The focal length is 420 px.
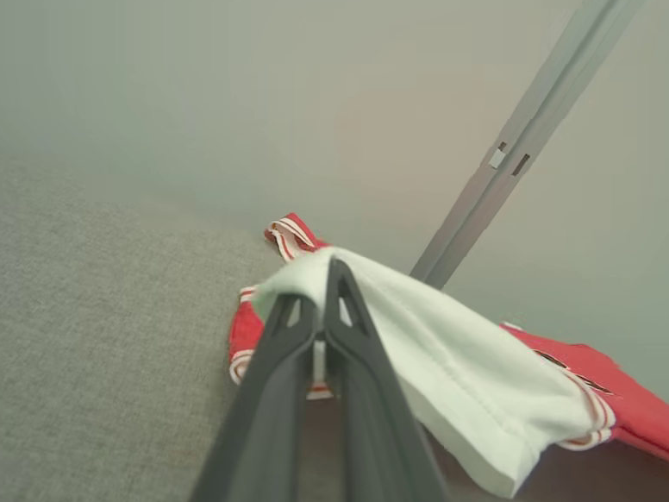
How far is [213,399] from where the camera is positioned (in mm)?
179

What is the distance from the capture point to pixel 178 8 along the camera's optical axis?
46.8cm

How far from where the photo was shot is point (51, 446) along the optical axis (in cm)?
13.4

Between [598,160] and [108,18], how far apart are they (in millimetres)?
654

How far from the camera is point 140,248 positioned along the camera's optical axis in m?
0.244

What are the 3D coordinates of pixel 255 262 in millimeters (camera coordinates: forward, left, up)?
(293, 55, -8)

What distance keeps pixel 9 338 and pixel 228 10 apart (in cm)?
44.5

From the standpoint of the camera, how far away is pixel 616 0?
0.484 metres

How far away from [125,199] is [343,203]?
1.231 feet

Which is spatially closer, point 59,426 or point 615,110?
point 59,426

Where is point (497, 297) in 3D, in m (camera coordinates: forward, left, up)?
(0.700, -0.265, -0.075)

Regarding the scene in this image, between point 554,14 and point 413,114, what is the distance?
19.4 cm

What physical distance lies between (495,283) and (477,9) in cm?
39.5

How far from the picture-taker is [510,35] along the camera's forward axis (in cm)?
51.6

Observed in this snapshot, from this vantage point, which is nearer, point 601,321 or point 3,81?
point 3,81

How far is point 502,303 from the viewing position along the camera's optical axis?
70.7 centimetres

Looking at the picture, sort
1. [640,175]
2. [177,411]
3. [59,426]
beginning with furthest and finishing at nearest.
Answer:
[640,175]
[177,411]
[59,426]

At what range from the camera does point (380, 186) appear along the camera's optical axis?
24.14 inches

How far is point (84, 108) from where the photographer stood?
519mm

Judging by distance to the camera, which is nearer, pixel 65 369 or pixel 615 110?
pixel 65 369

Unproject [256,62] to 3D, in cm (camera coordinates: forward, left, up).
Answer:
(50.8, 9.6, 23.2)

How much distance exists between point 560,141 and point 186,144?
0.503m

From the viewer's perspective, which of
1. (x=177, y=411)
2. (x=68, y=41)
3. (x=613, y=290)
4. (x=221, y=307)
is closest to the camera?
(x=177, y=411)
